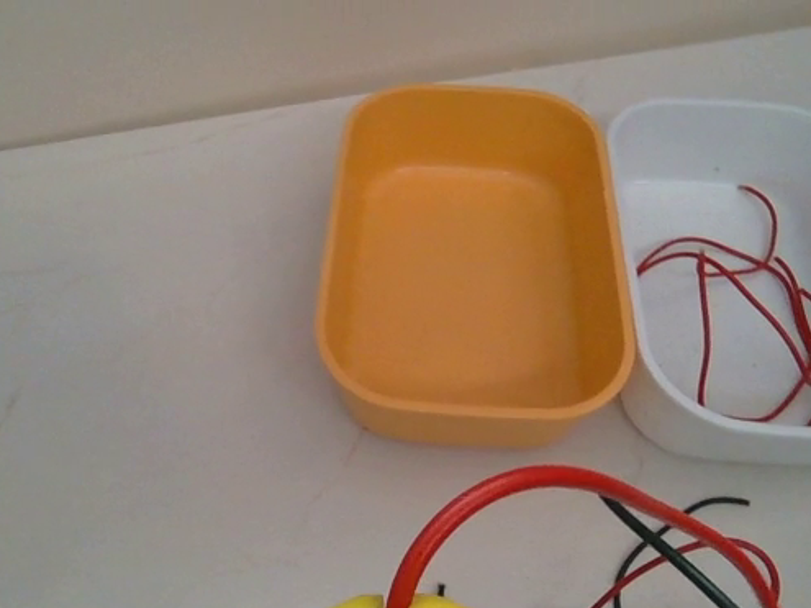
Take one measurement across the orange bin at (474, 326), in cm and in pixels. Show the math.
Real size: about 16.3 cm
Opposite edges: (324, 259), (625, 273)
Size in pixels = sqrt((625 - 324)^2 + (273 - 259)^2) = 301 px
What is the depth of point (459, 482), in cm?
35.8
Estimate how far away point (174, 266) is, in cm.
42.9
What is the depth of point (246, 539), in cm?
34.0
